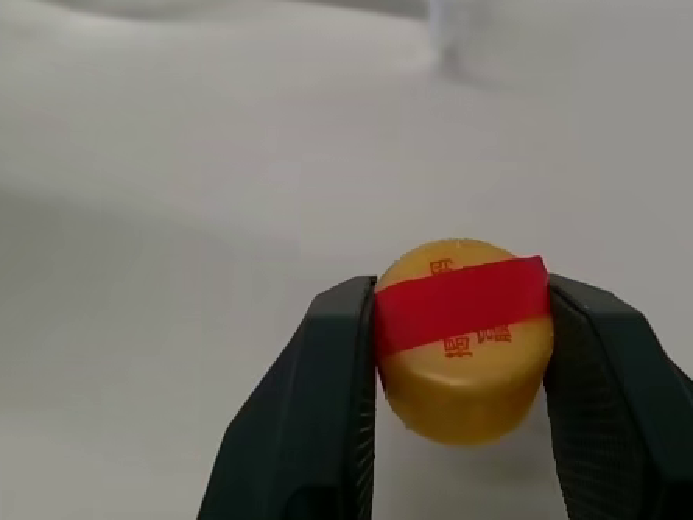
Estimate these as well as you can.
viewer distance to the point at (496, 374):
0.080 m
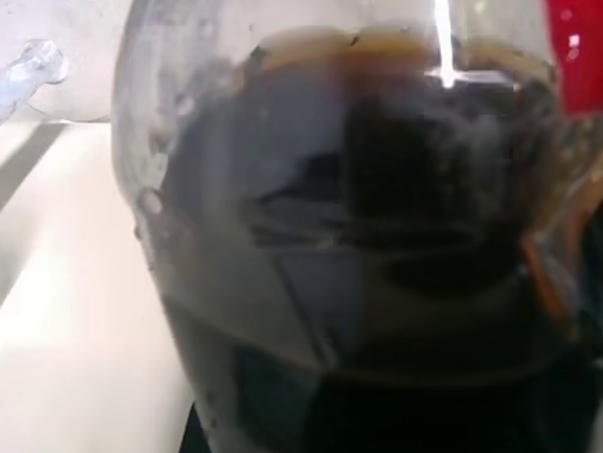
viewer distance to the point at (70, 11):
0.225 m
